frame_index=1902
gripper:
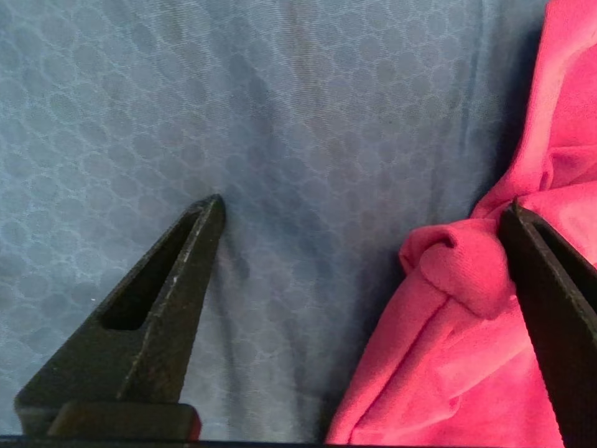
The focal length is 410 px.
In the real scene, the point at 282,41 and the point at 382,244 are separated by 6.8 cm, point to point.
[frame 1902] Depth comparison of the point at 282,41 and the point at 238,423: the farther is the point at 238,423.
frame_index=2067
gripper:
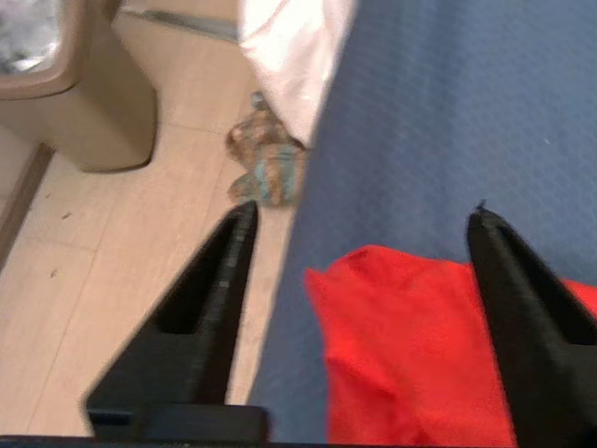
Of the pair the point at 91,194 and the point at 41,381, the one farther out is the point at 91,194.
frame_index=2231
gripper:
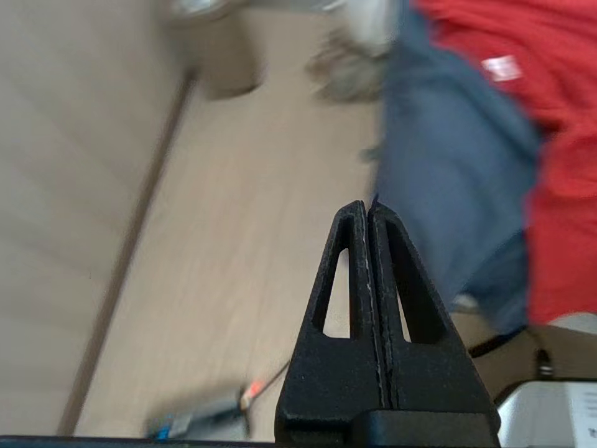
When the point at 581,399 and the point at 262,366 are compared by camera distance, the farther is the point at 262,366.
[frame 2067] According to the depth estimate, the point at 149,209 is 94.4 cm from the camera.
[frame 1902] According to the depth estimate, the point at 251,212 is 12.5 cm from the camera.
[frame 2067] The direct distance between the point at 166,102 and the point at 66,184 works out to 30.3 cm.
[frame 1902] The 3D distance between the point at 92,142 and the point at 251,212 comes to 4.7 cm.
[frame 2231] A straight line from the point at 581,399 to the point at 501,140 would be 48.0 cm long.
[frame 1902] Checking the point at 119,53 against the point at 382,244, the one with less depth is the point at 119,53.
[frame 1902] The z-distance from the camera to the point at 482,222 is 11.6 cm.
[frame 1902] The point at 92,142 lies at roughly 11.4 cm from the camera.
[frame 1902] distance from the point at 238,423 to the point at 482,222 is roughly 10.3 cm
